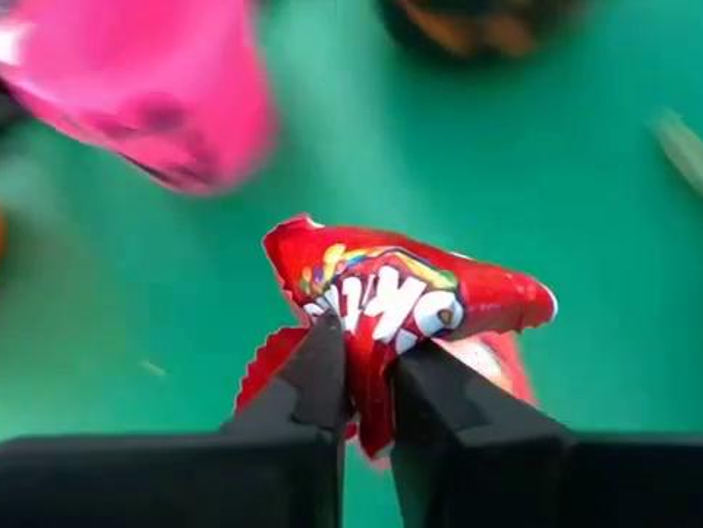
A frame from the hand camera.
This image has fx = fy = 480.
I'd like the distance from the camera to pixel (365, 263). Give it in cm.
10.9 cm
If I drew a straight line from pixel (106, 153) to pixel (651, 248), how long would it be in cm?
37.6 cm
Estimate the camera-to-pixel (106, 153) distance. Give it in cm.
36.6 cm
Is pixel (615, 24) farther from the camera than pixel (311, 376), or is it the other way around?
pixel (615, 24)
